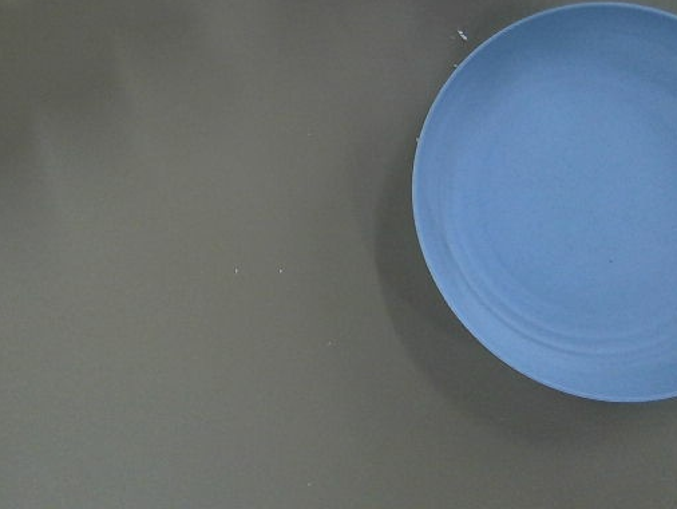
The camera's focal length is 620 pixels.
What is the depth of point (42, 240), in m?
0.386
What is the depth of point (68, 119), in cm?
39.4
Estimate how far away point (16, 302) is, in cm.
38.2
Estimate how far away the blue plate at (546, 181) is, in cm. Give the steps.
True span ≈ 21.5 cm
Edge pixels: (547, 11), (547, 385)
Span in the image = 385 - 11 = 374 px
Depth = focal length × true span / span in the image = 620 × 21.5 / 374 = 35.6 cm
